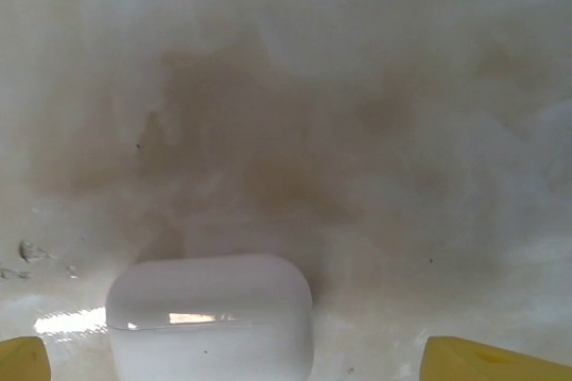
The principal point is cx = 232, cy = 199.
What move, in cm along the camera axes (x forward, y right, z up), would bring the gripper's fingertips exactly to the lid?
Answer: (2.0, 0.7, 1.1)
